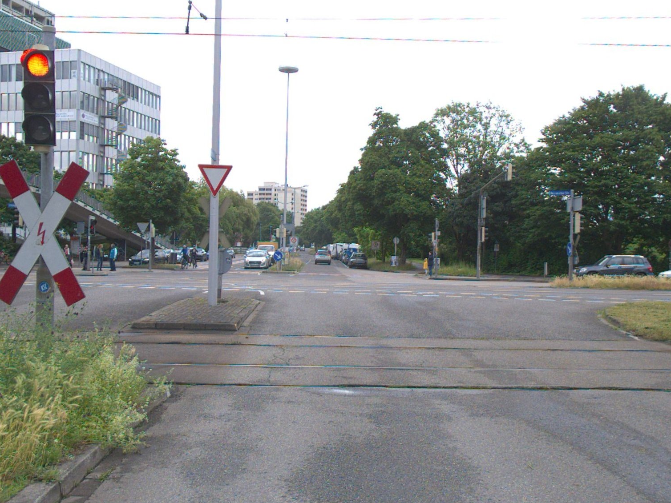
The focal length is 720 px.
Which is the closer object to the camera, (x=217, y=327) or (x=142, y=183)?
(x=217, y=327)

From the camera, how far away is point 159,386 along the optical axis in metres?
7.34

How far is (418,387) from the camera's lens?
27.6 feet

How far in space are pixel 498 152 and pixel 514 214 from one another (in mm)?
9115

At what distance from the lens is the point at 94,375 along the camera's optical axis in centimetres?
572

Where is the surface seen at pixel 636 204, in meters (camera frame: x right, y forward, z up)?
(21.45, 51.93, 3.18)

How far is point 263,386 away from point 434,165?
59.9m

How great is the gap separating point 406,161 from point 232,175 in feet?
169

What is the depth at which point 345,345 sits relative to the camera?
38.8ft

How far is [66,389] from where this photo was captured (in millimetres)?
5057

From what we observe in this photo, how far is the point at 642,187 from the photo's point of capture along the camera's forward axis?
5246 centimetres

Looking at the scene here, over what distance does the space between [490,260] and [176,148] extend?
2920 cm

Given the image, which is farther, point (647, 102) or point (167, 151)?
point (647, 102)

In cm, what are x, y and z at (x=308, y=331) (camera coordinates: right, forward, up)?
(-51, 1356, -145)

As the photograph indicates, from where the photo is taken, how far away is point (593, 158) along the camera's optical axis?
189ft

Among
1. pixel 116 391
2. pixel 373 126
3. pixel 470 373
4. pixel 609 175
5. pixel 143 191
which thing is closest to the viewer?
pixel 116 391

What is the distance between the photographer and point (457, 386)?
8407 millimetres

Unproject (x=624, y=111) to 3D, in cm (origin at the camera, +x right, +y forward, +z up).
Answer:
(2285, 5755, 1054)

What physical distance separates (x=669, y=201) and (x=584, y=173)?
631 centimetres

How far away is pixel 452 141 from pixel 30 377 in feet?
201

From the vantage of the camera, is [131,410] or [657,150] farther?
[657,150]

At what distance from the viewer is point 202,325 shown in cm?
1355

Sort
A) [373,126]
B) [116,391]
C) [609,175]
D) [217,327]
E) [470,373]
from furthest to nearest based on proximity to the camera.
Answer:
[373,126], [609,175], [217,327], [470,373], [116,391]
